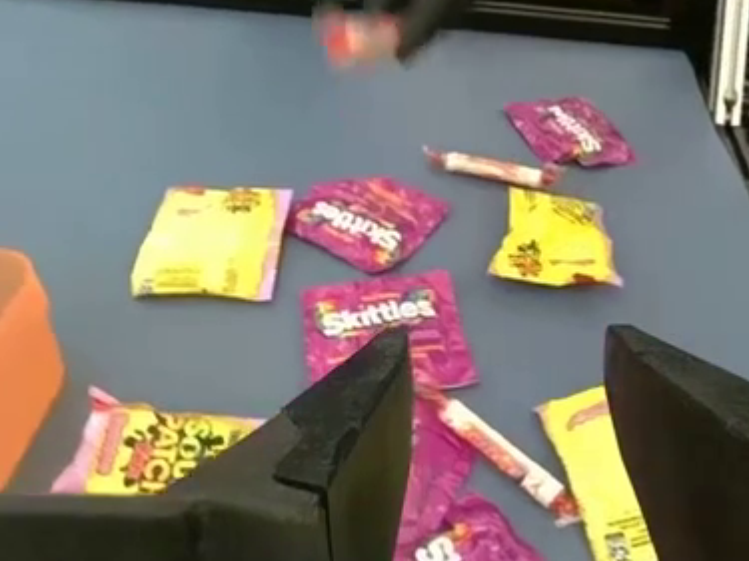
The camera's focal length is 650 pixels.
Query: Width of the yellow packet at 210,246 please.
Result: approximately 3.0 inches
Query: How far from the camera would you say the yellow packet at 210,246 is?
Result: approximately 14.1 inches
